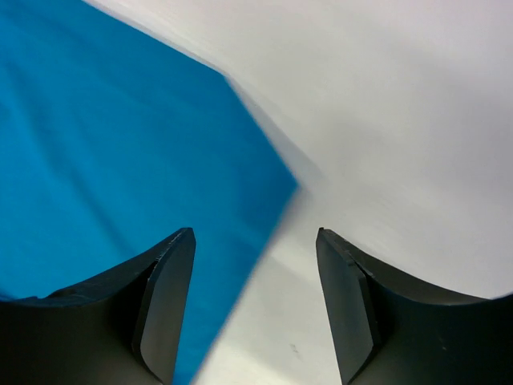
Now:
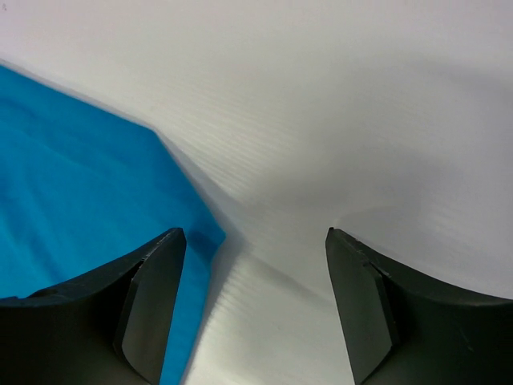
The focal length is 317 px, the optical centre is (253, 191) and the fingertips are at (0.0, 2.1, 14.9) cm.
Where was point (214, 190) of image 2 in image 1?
[286, 143]
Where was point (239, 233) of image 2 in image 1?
[306, 188]
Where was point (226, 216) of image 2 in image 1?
[295, 170]
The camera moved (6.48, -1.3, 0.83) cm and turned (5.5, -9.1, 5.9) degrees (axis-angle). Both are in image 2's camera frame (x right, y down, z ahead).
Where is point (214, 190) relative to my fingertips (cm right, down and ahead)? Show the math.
Same point in image 1: (286, 143)
Lens distortion: small
With the camera's turn undone = (286, 143) rotated by (-5.5, 9.1, -5.9) degrees = (334, 167)
Disparity in x = 334 - 214 = 120 px
Pixels from centre = 334 - 253 = 81 px
Depth = (focal length × move right - pixels from centre × move ahead) / disparity = (317 × 6.48 - 81 × 0.83) / 120 = (2054.16 - 67.23) / 120 = 1986.93 / 120 = 16.6 cm
Right of the camera = (x - centre x) × depth / focal length = (214 - 253) × 16.6 / 317 = -2.0 cm
Down from the camera = (y - centre y) × depth / focal length = (190 - 191) × 16.6 / 317 = -0.1 cm
From the fingertips = (right, down, depth) - fingertips = (-2.0, -0.1, 16.6) - (0.0, 2.1, 14.9) = (-2.0, -2.2, 1.7) cm
If I closed now, would that point be between the fingertips? no
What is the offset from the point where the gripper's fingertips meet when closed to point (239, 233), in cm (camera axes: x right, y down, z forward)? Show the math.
Same point in image 1: (306, 188)
Lens distortion: small
With the camera's turn undone = (306, 188) rotated by (-5.5, 9.1, -5.9) degrees = (361, 211)
Disparity in x = 361 - 239 = 122 px
Pixels from centre = 361 - 253 = 108 px
Depth = (focal length × move right - pixels from centre × move ahead) / disparity = (317 × 6.48 - 108 × 0.83) / 122 = (2054.16 - 89.64) / 122 = 1964.52 / 122 = 16.1 cm
Right of the camera = (x - centre x) × depth / focal length = (239 - 253) × 16.1 / 317 = -0.7 cm
Down from the camera = (y - centre y) × depth / focal length = (233 - 191) × 16.1 / 317 = 2.1 cm
From the fingertips = (right, down, depth) - fingertips = (-0.7, 2.1, 16.1) - (0.0, 2.1, 14.9) = (-0.7, 0.0, 1.2) cm
If I closed now, would that point be between the fingertips? maybe
